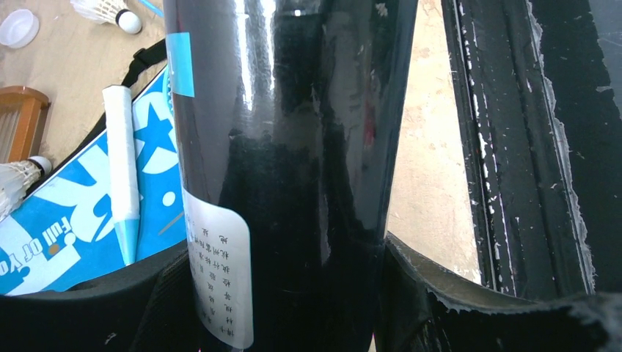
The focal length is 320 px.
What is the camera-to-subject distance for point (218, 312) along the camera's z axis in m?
0.087

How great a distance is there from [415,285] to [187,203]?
0.223 feet

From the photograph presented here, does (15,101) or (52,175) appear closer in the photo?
(52,175)

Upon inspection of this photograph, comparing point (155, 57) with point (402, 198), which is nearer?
point (402, 198)

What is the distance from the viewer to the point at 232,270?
79 millimetres

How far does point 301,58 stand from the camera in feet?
0.201

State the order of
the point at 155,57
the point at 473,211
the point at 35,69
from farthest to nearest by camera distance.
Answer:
the point at 35,69 > the point at 155,57 > the point at 473,211

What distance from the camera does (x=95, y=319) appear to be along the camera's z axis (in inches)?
2.41

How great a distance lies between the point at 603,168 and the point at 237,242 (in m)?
0.314

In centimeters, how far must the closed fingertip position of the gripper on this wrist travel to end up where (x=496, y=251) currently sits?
19.9

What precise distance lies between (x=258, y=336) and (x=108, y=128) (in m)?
0.360

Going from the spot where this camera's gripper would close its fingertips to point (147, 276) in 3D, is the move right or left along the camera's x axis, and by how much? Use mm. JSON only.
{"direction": "left", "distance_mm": 38}

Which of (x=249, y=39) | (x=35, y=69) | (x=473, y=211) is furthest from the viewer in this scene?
(x=35, y=69)

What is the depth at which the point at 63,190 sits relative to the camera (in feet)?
1.175

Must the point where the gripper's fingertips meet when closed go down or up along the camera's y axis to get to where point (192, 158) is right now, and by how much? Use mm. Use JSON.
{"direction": "up", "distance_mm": 30}

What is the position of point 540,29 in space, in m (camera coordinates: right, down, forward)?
(0.217, -0.145, 0.302)

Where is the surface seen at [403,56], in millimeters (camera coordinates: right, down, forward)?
(20, -28, 72)

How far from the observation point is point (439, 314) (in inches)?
2.99

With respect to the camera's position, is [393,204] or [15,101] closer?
[393,204]

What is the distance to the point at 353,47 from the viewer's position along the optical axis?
6.3cm

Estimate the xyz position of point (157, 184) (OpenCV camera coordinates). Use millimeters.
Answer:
(-175, 6, 346)

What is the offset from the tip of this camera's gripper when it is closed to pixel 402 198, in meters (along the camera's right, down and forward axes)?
(0.089, -0.007, 0.146)

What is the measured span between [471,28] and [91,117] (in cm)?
47.1

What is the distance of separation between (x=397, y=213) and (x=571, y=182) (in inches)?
5.64

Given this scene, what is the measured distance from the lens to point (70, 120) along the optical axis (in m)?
0.417

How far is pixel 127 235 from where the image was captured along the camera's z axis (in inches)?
12.48
